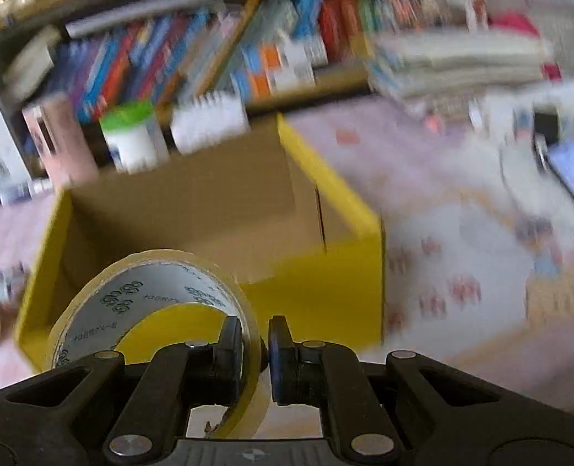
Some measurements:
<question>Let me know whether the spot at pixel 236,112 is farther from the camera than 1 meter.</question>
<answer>No.</answer>
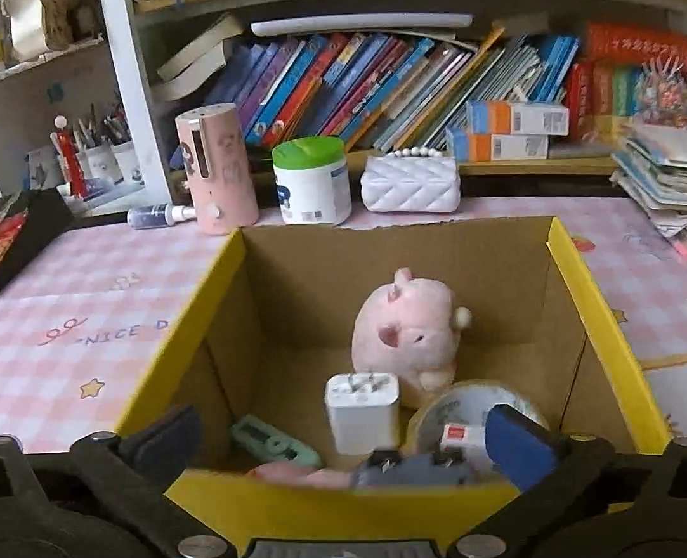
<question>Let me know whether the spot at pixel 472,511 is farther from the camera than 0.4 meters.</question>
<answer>No.</answer>
